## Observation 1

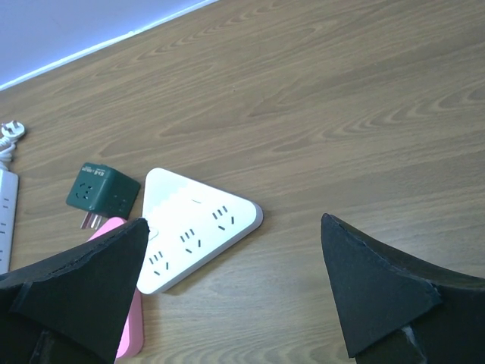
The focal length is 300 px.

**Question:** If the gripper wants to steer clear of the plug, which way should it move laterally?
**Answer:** right

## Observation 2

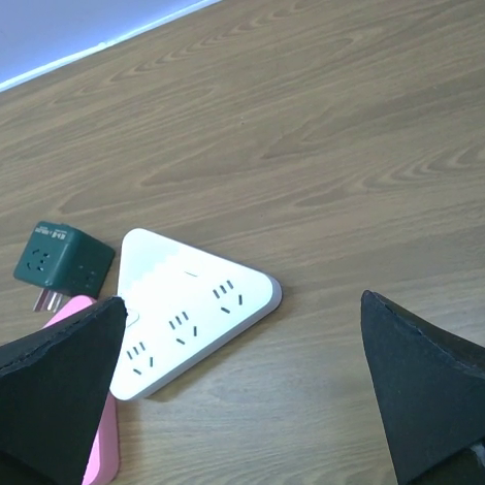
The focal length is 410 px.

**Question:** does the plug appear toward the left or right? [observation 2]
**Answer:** left

